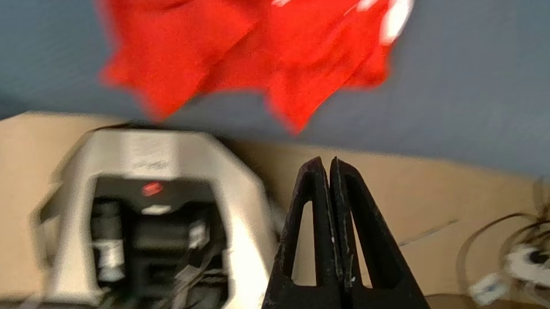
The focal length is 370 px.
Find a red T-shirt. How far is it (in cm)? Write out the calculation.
Pixel: (249, 36)
Edges: (115, 47), (391, 47)
Apparent size = 391 - 115 = 276 px
True size: about 27.3 cm
Distance = focal length * true size / apparent size = 370 * 27.3 / 276 = 36.6 cm
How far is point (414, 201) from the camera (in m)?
0.940
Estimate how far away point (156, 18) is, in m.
0.345
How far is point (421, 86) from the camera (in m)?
0.384
